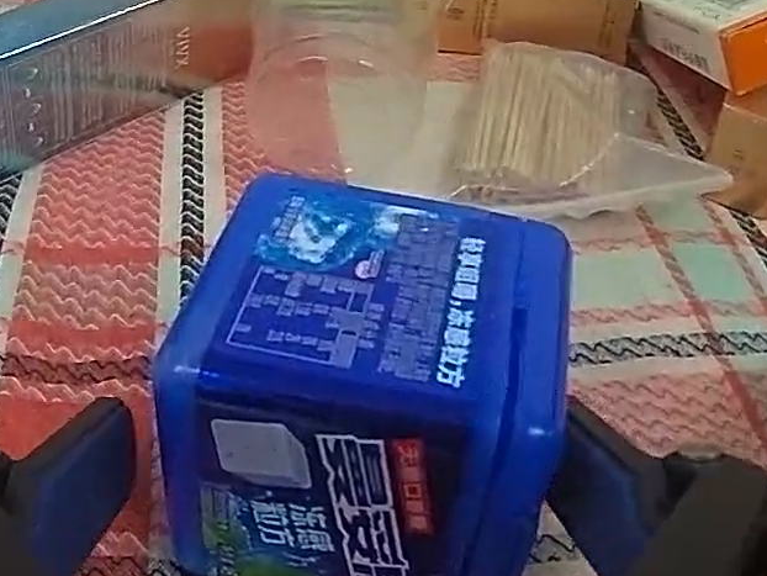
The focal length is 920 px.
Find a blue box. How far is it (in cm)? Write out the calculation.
Location: (364, 403)
Endpoints: (153, 366), (564, 437)
Size in pixels = sqrt((564 - 153)**2 + (437 - 366)**2) = 417 px
Real size ~ 5.2 cm
Depth = focal length * real size / size in pixels = 920 * 5.2 / 417 = 11.5 cm
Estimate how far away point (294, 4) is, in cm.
31.2
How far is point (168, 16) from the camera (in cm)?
24.7
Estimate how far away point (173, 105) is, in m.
0.266
